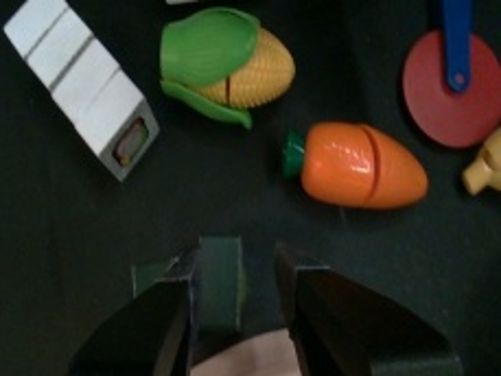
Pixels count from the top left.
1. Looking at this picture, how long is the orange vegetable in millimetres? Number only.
78
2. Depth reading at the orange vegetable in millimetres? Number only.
184
